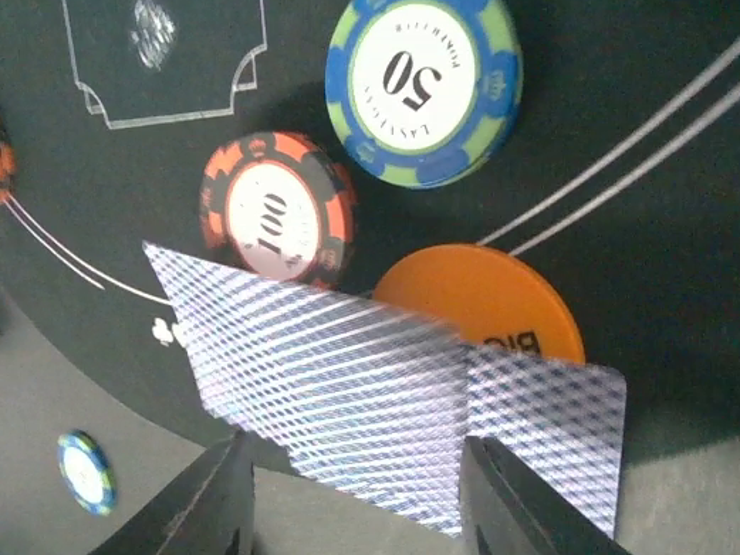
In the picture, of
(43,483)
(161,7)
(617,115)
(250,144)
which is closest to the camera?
(617,115)

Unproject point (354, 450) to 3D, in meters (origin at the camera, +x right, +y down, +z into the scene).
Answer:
(-0.004, 0.043, 0.138)

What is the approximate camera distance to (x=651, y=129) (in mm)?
93

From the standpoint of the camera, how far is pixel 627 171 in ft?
0.317

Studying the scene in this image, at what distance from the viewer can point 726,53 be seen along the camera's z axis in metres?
0.085

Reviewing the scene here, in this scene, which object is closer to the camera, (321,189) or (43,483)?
(321,189)

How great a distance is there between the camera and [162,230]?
17.2cm

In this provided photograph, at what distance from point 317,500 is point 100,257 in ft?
0.376

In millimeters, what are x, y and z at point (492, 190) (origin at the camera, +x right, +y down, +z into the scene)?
(24, -17, 110)

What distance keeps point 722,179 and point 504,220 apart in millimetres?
36

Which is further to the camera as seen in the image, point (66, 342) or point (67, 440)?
point (67, 440)

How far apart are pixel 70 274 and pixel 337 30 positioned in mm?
157

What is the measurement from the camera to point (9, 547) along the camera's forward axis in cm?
34.2

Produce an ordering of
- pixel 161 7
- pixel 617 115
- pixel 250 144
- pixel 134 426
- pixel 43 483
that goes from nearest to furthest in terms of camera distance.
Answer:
pixel 617 115, pixel 250 144, pixel 161 7, pixel 134 426, pixel 43 483

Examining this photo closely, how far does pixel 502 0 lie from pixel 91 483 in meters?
0.252

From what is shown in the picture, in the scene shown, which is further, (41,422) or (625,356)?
(41,422)

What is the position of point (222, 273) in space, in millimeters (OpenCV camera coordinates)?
(-35, -1, 130)

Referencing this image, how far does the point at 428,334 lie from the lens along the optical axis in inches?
4.45

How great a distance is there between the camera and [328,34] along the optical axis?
0.122 metres

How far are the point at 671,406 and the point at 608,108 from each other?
0.054m

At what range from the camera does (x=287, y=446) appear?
15.5cm

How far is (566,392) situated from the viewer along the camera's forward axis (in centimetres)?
10.7

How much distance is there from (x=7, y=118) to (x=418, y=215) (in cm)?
18.5
